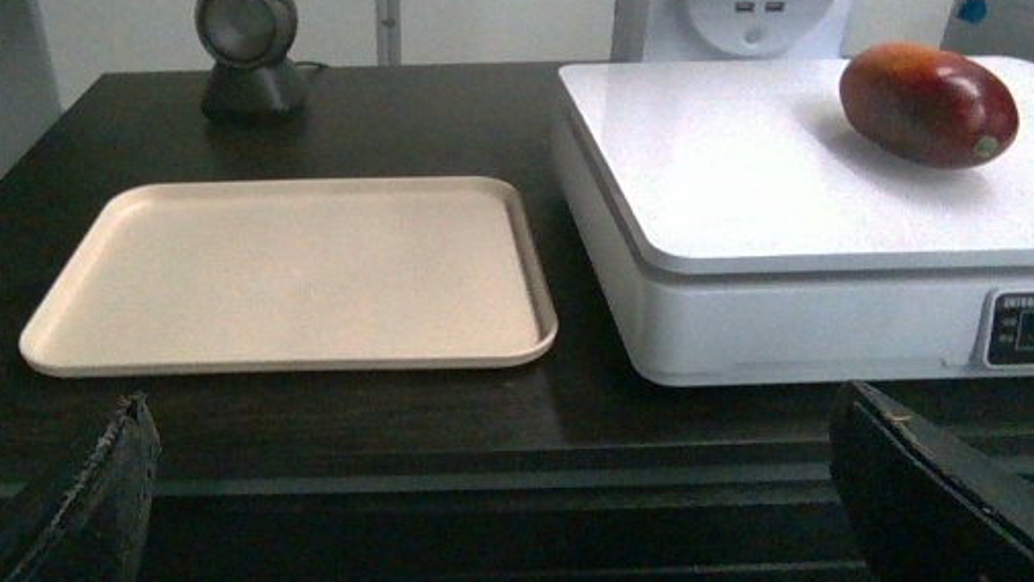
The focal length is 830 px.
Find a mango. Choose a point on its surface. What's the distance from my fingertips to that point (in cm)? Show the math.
Where the fingertips would meet: at (486, 436), depth: about 10.0 cm
Mango: at (930, 105), depth: about 41.9 cm
Ahead = object depth - fingertip depth = 41.9 - 10.0 = 31.9 cm
Right of the fingertips: about 25.5 cm
Down from the fingertips: about -9.6 cm
Total distance = sqrt(ahead^2 + right^2 + down^2) = sqrt(31.9^2 + 25.5^2 + (-9.6)^2) = 42.0 cm
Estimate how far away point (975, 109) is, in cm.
40.8
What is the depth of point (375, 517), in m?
0.407
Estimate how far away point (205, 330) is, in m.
0.480
